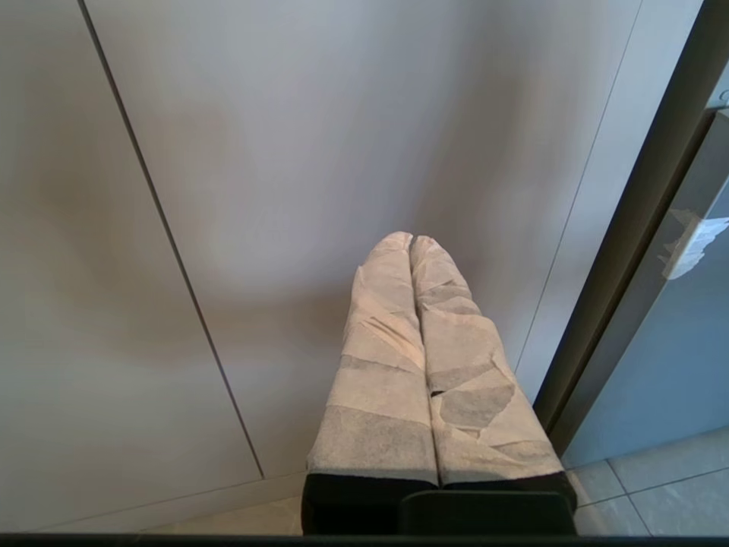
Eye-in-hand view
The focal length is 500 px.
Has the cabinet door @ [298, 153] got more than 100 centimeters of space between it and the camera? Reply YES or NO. NO
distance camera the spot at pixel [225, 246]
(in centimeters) Approx. 49.3 centimeters
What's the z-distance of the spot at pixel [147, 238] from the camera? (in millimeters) Approx. 460 millimeters
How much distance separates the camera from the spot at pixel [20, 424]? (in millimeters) Approx. 599 millimeters
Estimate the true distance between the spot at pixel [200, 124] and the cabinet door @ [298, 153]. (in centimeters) Approx. 8.6 centimeters
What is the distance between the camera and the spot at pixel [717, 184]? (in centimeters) Approx. 50.3 centimeters
